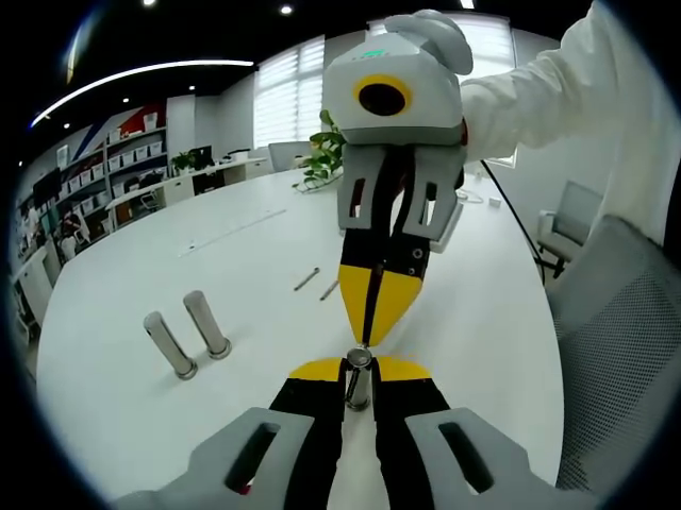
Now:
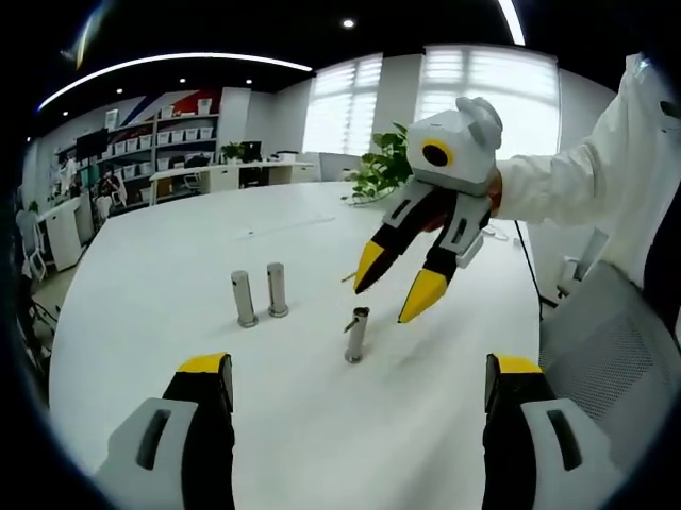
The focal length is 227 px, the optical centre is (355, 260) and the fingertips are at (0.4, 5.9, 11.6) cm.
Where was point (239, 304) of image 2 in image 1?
[167, 353]
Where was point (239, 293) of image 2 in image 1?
[160, 342]
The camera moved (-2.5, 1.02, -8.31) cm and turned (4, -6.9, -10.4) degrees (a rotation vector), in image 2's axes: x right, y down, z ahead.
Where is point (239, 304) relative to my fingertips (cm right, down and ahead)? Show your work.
Match in image 1: (167, 353)
Lens distortion: too large to triangulate
Depth ≈ 22.1 cm
Right of the camera ≈ -12.6 cm
Down from the camera ≈ 4.8 cm
From the fingertips = (right, down, depth) - fingertips = (-12.6, 4.8, 22.1) - (0.4, 5.9, 11.6) = (-13.0, -1.1, 10.5) cm
Would closing now pinch that exact spot? no
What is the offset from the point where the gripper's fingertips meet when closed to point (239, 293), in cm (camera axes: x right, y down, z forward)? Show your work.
Match in image 1: (160, 342)
Lens distortion: too large to triangulate
Depth ≈ 21.6 cm
Right of the camera ≈ -12.3 cm
Down from the camera ≈ 3.6 cm
From the fingertips = (right, down, depth) - fingertips = (-12.3, 3.6, 21.6) - (0.4, 5.9, 11.6) = (-12.7, -2.3, 10.0) cm
Would closing now pinch that exact spot? no
